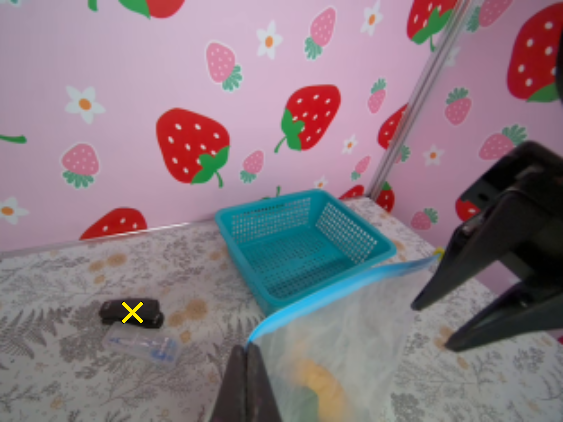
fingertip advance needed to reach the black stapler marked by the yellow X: 243 mm
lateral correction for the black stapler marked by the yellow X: left
